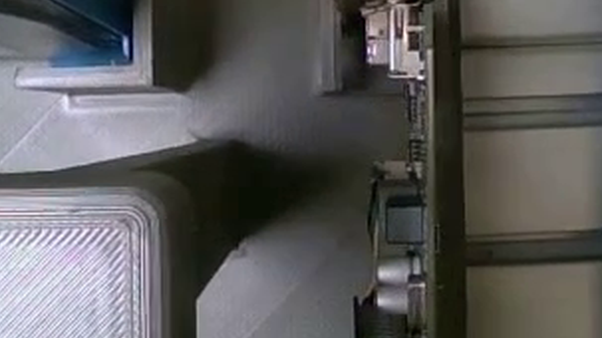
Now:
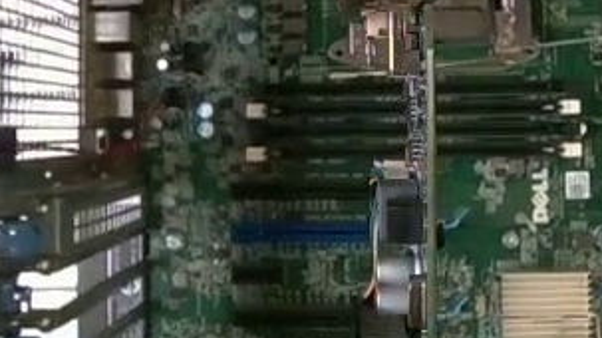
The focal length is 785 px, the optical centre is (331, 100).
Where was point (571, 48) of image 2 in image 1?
out of view
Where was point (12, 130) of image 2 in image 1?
out of view
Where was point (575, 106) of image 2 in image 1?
out of view
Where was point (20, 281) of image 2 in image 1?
out of view
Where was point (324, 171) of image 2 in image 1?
out of view
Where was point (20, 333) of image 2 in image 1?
out of view
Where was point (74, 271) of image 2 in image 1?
out of view
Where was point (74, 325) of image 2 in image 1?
out of view
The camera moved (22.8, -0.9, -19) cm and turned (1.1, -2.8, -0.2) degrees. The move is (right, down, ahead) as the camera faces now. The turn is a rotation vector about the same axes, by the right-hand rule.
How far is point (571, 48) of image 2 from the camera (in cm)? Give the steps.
In image 1: out of view, so can't triangulate
Depth by eye ≈ 38.3 cm
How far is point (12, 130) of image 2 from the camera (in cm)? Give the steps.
In image 1: out of view, so can't triangulate
Depth by eye ≈ 26.4 cm
